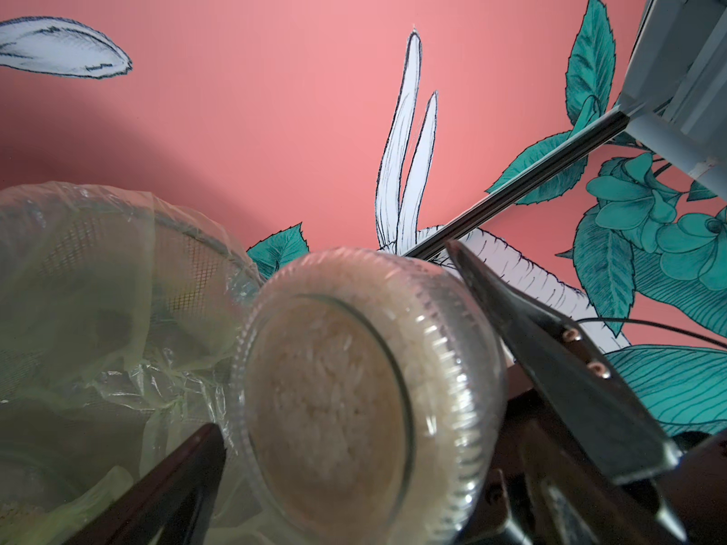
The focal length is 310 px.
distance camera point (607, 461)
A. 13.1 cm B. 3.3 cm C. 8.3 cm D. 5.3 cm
C.

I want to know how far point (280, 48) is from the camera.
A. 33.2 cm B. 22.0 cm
A.

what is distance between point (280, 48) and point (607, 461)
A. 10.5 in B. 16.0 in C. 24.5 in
B.

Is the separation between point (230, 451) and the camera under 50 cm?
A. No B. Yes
B.

